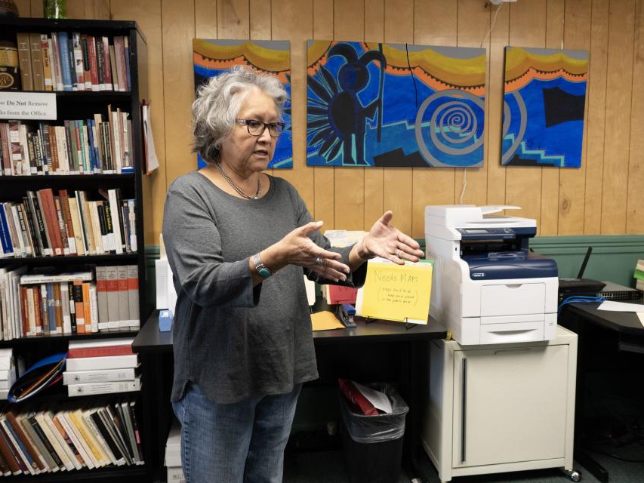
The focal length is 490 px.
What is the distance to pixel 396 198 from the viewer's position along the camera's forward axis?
8.56ft

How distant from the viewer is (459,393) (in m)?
2.15

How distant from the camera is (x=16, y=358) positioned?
2.20 metres

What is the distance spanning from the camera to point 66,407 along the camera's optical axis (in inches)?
87.7

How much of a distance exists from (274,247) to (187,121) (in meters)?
1.60

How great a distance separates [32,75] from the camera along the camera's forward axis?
2.05 meters

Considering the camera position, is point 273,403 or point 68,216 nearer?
point 273,403

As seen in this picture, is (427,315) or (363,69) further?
(363,69)

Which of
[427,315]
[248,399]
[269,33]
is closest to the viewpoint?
[248,399]

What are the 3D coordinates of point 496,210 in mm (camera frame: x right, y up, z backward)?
(775, 136, -2169)

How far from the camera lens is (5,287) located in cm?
209

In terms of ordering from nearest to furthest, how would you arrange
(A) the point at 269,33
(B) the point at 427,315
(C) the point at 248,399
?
(C) the point at 248,399, (B) the point at 427,315, (A) the point at 269,33

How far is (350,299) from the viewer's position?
87.3 inches

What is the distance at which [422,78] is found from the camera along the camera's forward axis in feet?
8.36

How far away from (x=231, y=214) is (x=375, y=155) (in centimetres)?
147

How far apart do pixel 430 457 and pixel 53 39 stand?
2.52 metres

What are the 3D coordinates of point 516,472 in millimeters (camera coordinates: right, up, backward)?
(916, -1088, -2296)

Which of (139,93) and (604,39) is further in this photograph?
(604,39)

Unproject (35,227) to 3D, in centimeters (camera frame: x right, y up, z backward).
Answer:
(-125, 6, -210)

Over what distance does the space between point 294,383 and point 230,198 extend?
1.74ft

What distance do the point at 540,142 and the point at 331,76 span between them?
1.21 meters

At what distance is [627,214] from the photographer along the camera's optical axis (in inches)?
112

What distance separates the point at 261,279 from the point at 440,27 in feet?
6.75
